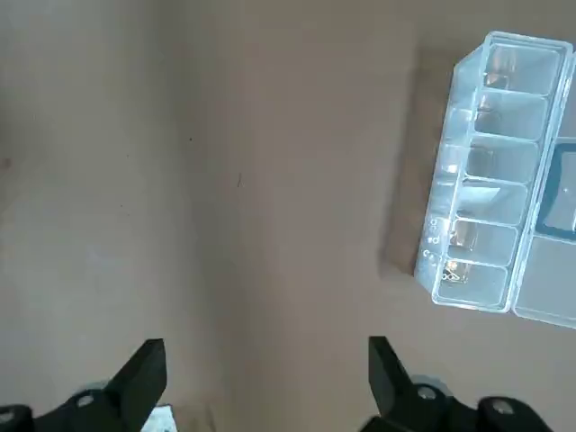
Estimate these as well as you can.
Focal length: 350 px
viewer distance to the box at pixel column 482, row 225:
49.8 centimetres
lens-to-pixel column 507, row 126 distance:
50.3 centimetres
camera-to-pixel column 426, row 372 distance:
59.3 centimetres
